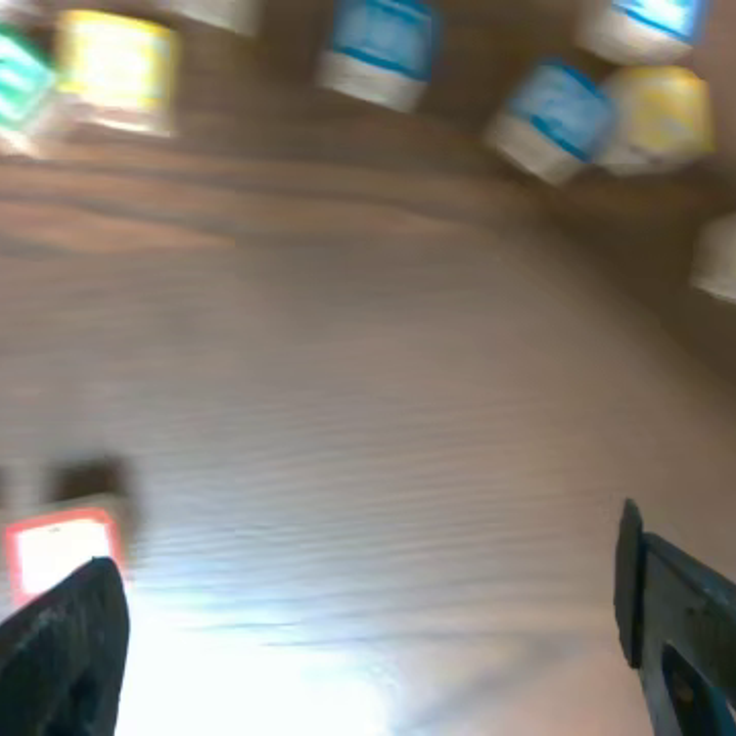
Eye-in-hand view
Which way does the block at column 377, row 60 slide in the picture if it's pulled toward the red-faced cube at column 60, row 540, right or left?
left
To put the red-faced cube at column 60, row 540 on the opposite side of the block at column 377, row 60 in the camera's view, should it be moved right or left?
right
